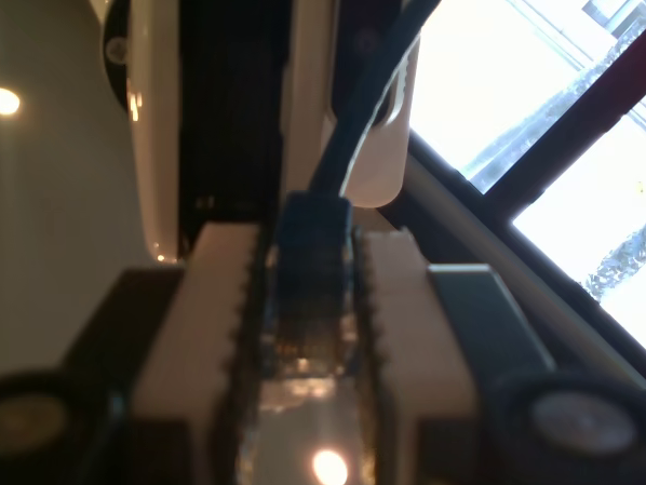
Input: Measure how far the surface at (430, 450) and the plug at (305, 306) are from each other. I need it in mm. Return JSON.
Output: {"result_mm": 43}
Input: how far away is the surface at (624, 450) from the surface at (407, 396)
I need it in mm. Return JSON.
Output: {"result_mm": 23}
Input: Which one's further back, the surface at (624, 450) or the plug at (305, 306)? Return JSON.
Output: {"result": "plug at (305, 306)"}
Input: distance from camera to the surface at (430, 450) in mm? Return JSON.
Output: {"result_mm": 67}
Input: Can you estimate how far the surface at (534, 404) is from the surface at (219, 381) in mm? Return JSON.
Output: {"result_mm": 34}
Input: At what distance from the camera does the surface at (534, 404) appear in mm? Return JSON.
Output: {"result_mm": 67}
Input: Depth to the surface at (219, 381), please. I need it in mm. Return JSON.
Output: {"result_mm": 76}
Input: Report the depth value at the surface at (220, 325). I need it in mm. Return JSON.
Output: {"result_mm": 86}
